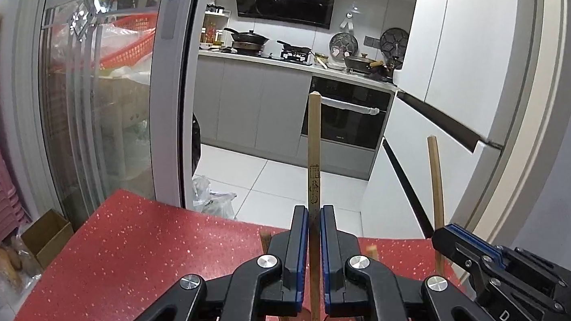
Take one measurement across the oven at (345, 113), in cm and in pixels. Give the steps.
True span ≈ 44.6 cm
Opposite edges: (340, 142), (352, 84)
Span in pixels = √((352 − 340)² + (142 − 84)²) = 59 px
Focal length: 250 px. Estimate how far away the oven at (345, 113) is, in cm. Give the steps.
Depth = focal length × true span / span in pixels = 250 × 44.6 / 59 = 189.0 cm
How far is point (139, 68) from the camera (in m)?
0.482
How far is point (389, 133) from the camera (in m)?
1.248
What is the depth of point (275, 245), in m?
0.091
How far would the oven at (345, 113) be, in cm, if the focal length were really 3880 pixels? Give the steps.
Depth = focal length × true span / span in pixels = 3880 × 44.6 / 59 = 2933.0 cm
